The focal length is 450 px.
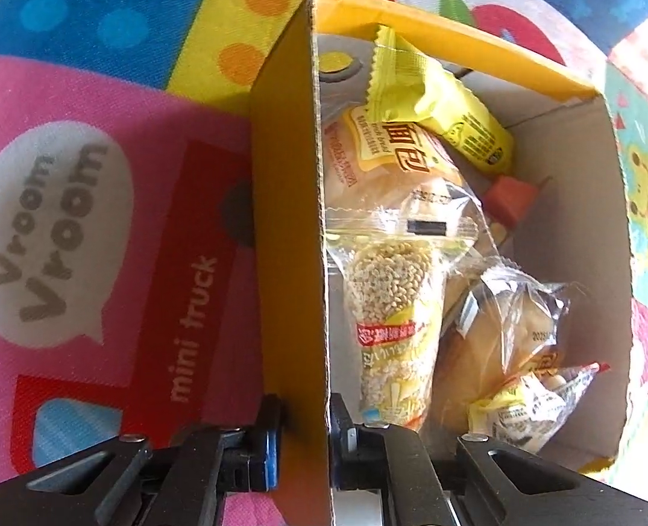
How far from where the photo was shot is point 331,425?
106 millimetres

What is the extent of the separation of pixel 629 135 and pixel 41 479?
447 millimetres

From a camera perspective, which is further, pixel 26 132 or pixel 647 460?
pixel 647 460

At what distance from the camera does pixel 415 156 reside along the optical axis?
0.151 m

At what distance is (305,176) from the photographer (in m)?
0.120

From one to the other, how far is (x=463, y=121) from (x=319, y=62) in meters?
0.061

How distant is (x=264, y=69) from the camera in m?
0.153

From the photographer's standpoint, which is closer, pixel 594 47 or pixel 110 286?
pixel 110 286

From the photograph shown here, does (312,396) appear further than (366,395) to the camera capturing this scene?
No

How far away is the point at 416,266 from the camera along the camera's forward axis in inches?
5.32

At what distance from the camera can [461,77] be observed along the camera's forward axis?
6.47 inches

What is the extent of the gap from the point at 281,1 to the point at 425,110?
11.3cm

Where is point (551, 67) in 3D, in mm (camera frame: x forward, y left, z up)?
(157, -95, 83)

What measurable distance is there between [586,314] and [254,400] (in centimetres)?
16.0

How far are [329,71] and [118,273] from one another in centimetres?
10.9

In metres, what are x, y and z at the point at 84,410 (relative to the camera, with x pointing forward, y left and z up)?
(0.150, 0.093, -0.056)

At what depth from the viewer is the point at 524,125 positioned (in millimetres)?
202

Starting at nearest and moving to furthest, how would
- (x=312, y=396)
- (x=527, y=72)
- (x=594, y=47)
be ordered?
(x=312, y=396) → (x=527, y=72) → (x=594, y=47)

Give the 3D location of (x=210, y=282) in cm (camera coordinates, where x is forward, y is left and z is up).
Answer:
(17.6, 4.6, -0.8)

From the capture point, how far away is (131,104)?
168 mm

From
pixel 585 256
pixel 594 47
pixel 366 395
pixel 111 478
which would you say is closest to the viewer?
pixel 111 478

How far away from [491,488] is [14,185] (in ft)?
0.611

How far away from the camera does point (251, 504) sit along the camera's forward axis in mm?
172
